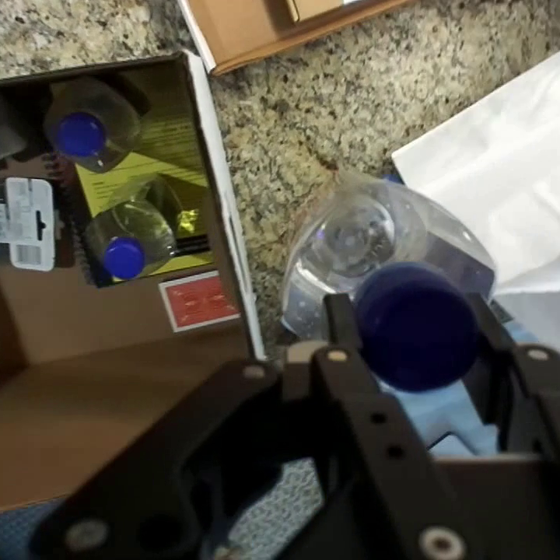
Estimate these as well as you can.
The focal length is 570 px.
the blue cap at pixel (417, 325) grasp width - 1.2 in.
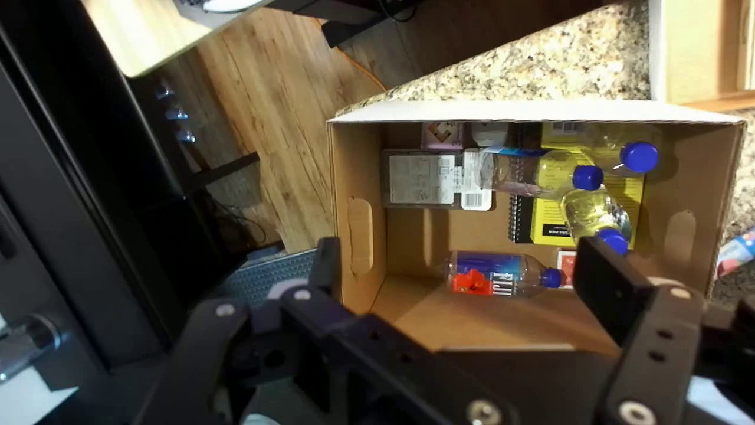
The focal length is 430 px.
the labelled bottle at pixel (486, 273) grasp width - 2.6 in.
